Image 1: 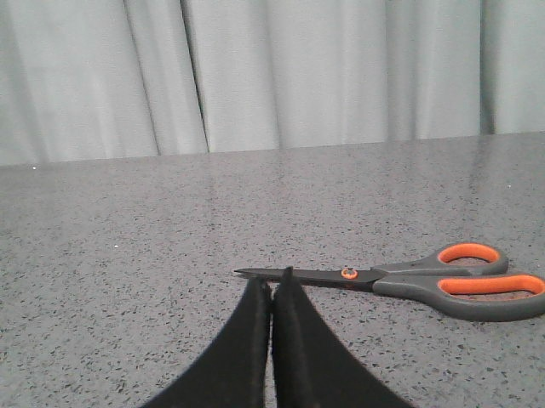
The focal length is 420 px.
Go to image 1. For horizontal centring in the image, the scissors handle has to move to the left.
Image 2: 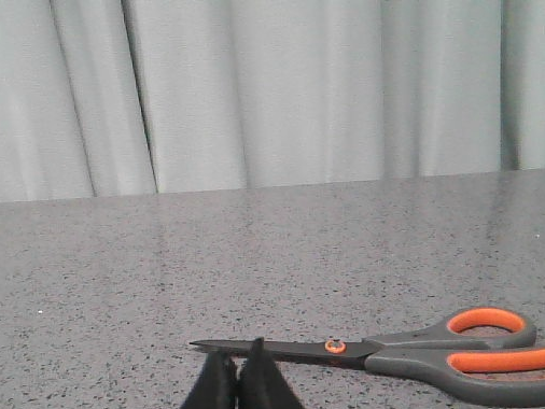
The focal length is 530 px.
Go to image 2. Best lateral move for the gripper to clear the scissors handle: left.
